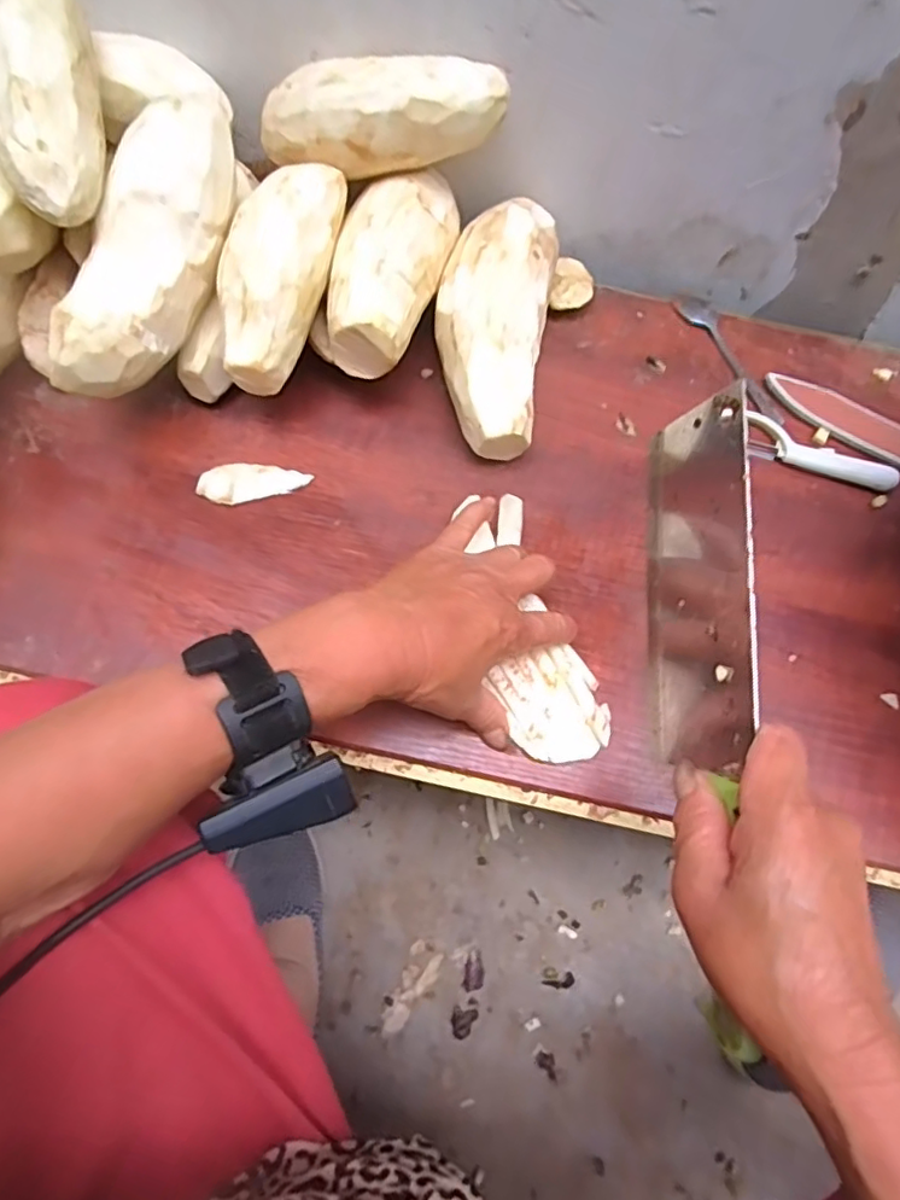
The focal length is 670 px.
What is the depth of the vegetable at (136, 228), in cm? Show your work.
Endpoints: (213, 97), (95, 395)
Real span ≈ 19.5 cm
Span in pixels = √((213 - 95)² + (395 - 97)²) = 321 px
Depth = focal length · real span / span in pixels = 670 · 19.5 / 321 = 40.7 cm
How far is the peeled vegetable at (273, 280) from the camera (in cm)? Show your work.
Endpoints: (302, 164), (244, 392)
Real span ≈ 14.8 cm
Span in pixels = √((302 - 244)² + (392 - 164)²) = 235 px
Depth = focal length · real span / span in pixels = 670 · 14.8 / 235 = 42.2 cm
